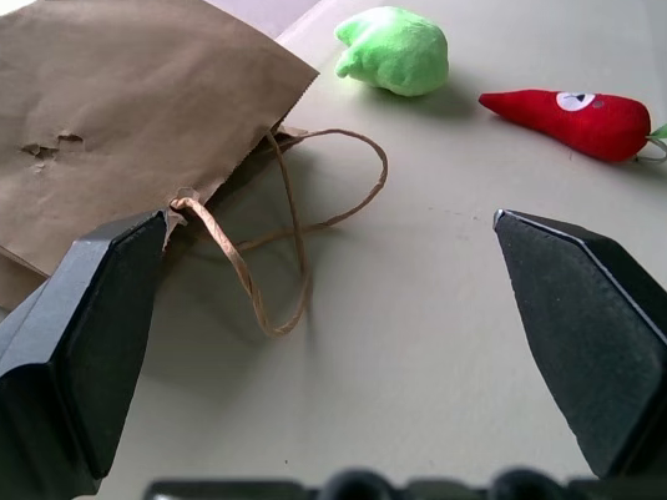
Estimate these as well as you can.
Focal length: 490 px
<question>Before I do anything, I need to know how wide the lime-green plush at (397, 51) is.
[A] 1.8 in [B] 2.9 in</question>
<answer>B</answer>
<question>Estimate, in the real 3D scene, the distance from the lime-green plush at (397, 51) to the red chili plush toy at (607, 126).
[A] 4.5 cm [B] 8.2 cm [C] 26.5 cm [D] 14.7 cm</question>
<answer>D</answer>
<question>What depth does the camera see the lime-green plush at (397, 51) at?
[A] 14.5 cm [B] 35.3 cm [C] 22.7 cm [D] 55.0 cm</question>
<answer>B</answer>
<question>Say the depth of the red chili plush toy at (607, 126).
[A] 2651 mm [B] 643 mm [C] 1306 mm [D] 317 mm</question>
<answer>D</answer>
